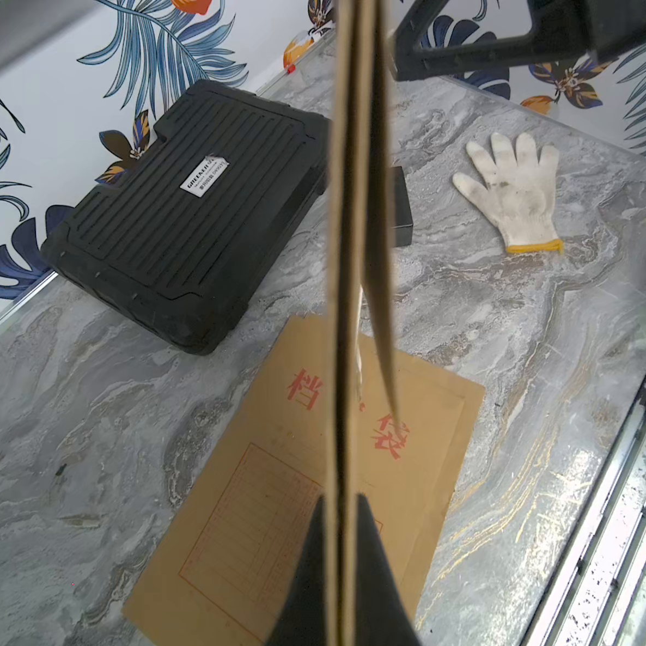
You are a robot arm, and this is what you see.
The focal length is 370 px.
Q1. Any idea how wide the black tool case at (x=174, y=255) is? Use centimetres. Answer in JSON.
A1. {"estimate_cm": 24.1}

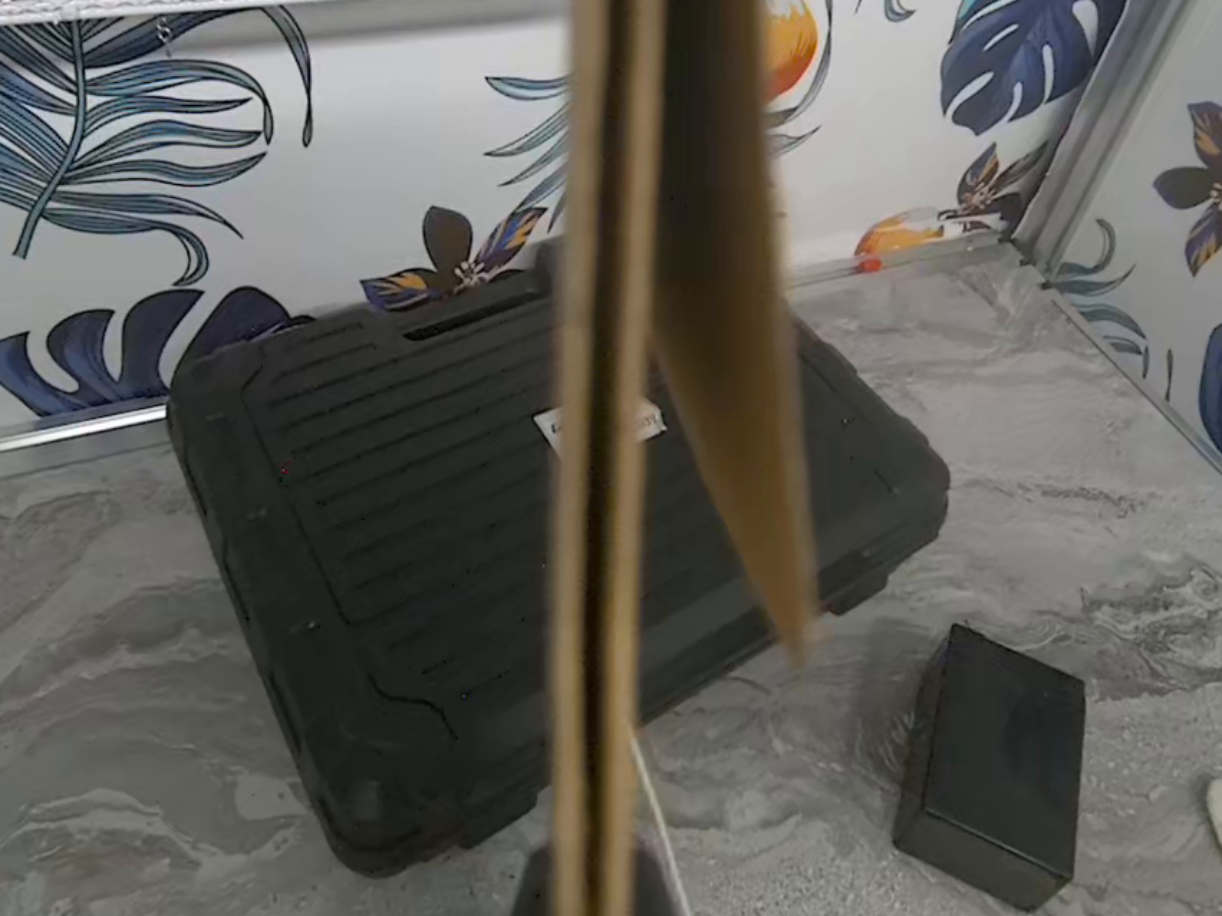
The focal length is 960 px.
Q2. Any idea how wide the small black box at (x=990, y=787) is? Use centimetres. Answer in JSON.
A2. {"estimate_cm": 7.9}

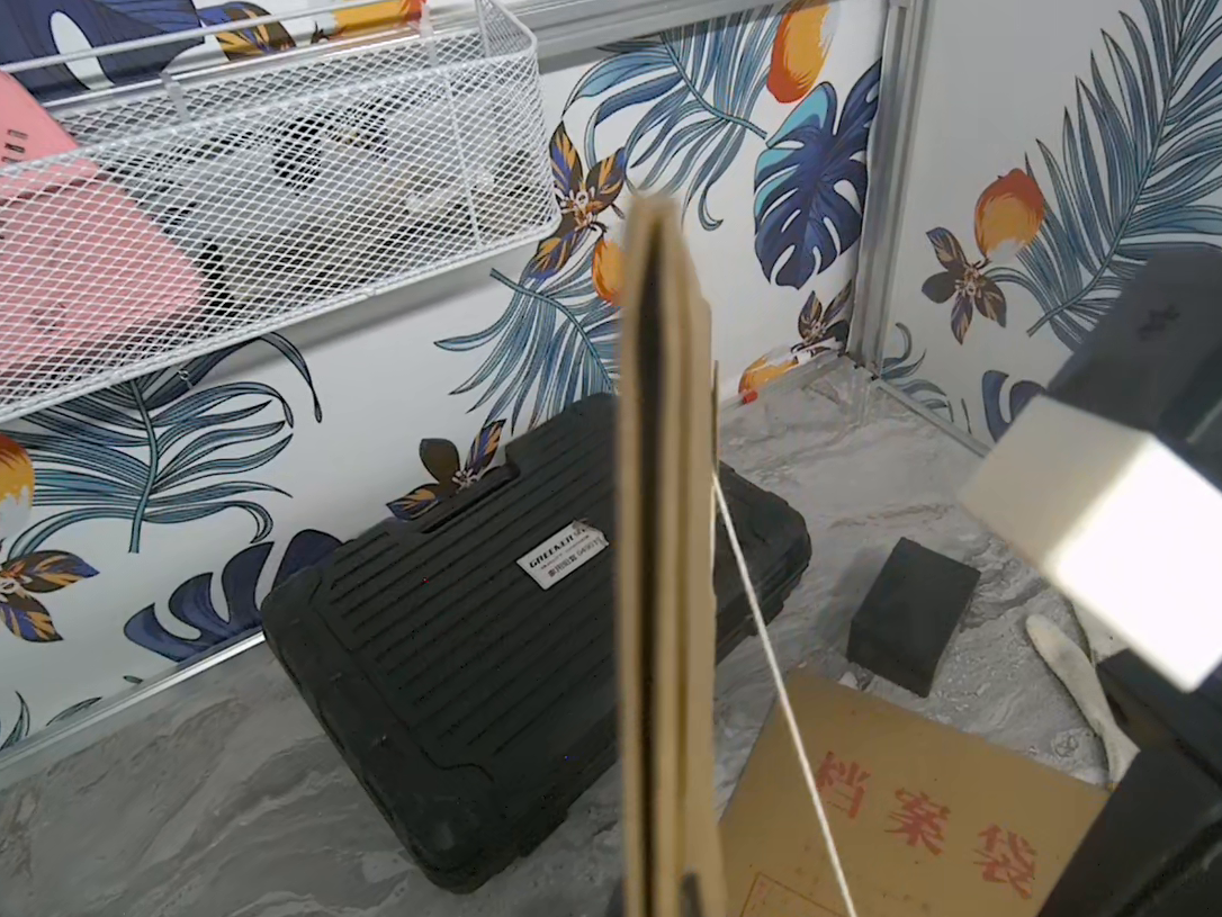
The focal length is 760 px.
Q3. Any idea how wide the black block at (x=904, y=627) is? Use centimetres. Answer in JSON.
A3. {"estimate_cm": 6.9}

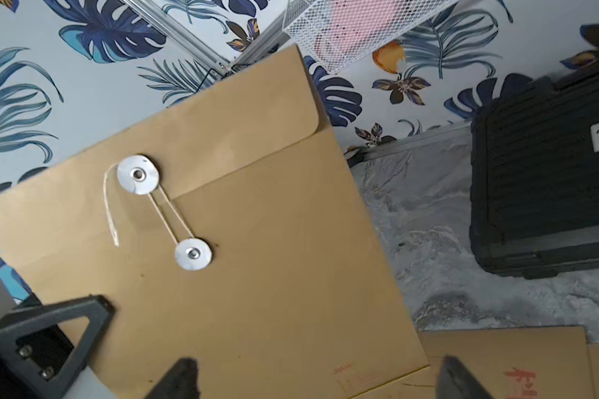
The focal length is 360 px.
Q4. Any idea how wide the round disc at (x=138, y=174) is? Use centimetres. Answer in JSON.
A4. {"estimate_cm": 2.5}

